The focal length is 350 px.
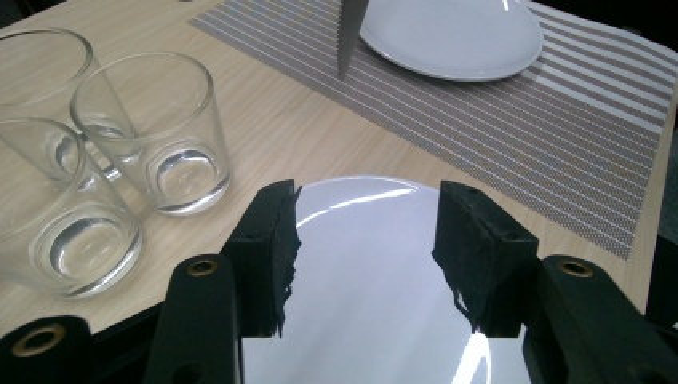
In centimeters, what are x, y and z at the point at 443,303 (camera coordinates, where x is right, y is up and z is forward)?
(6.6, -6.9, 21.5)

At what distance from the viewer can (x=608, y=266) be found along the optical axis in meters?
0.238

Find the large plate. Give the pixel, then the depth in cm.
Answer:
(376, 295), 21.7 cm

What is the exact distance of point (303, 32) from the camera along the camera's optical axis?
371 mm

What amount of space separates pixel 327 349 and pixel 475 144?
8.01 inches

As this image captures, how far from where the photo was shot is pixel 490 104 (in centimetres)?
32.2

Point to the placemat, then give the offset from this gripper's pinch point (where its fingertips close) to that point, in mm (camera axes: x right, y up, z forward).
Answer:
(578, 135), offset (204, 58, 192)

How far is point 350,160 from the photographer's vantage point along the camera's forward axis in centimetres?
27.9

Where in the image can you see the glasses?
(151,132)

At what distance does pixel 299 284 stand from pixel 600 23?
468mm

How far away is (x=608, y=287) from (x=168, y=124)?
26.8 cm

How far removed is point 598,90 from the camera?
0.342m

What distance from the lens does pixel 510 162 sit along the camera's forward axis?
0.285 meters

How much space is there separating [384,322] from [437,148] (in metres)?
0.152

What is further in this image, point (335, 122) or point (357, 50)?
point (357, 50)

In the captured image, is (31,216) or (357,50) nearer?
(31,216)

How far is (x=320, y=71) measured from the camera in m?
0.337

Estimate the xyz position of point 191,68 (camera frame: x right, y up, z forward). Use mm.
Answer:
(-89, 75, 208)

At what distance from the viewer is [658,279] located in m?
0.308

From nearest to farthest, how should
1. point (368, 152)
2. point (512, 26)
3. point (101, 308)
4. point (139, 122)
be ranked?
point (101, 308)
point (139, 122)
point (368, 152)
point (512, 26)

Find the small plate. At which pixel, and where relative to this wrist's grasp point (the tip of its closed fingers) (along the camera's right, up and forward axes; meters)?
[451, 36], offset (0.112, 0.174, 0.256)
